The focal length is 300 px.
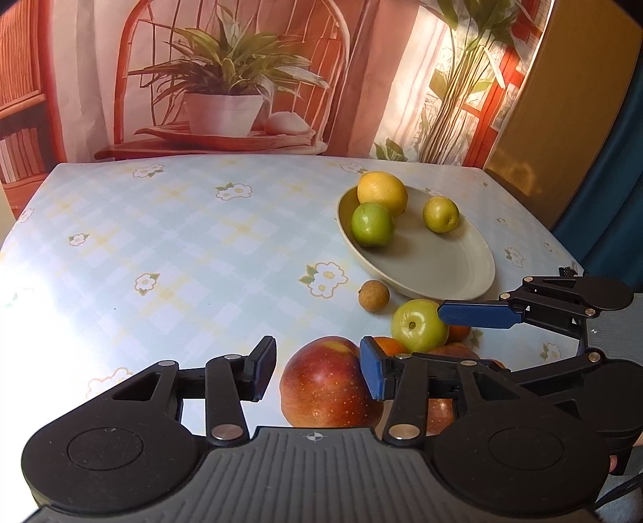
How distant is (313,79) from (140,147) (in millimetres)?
340

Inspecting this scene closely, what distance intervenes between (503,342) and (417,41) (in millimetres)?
556

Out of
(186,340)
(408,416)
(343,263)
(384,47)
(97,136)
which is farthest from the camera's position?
(384,47)

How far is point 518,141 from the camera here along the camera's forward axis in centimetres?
64.7

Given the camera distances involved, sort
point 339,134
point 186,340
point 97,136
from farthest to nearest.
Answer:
point 339,134 → point 97,136 → point 186,340

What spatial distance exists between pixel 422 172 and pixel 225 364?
51.5 cm

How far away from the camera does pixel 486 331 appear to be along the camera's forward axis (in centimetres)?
27.2

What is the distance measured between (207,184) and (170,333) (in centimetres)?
21.3

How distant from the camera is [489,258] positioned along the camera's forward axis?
316 mm

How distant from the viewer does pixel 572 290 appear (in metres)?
0.145

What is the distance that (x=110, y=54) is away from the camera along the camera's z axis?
30.2cm

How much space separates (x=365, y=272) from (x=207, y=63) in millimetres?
421

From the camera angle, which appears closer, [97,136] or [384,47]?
[97,136]

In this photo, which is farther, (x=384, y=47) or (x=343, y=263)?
(x=384, y=47)

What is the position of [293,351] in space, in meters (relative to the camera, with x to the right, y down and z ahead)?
(-0.017, 0.060, 0.223)

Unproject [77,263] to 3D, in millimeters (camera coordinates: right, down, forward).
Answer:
(-233, -9, 229)

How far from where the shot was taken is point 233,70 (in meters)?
0.409

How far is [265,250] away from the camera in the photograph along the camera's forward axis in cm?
29.0

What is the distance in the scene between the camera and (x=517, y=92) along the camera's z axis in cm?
55.8

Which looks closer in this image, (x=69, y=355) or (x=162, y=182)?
(x=69, y=355)

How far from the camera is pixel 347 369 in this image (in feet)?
0.484

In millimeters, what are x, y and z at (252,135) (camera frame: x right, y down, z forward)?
(-115, -253, 508)

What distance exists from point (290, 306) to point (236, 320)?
47 millimetres
